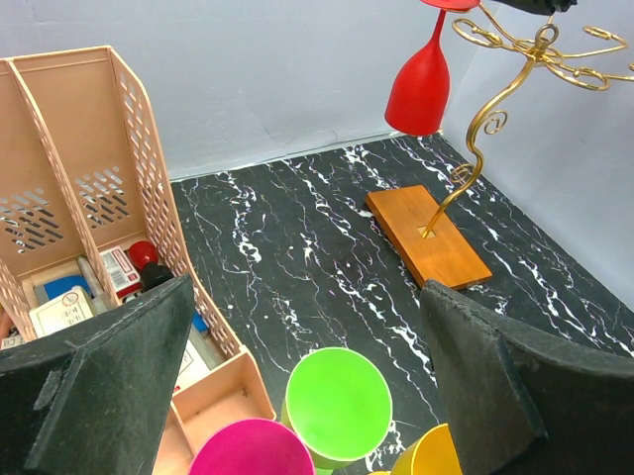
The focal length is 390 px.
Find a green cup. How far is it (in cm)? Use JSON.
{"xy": [338, 401], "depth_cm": 32.4}
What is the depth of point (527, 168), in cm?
77.2
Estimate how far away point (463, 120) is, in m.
0.896
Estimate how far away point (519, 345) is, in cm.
8.0
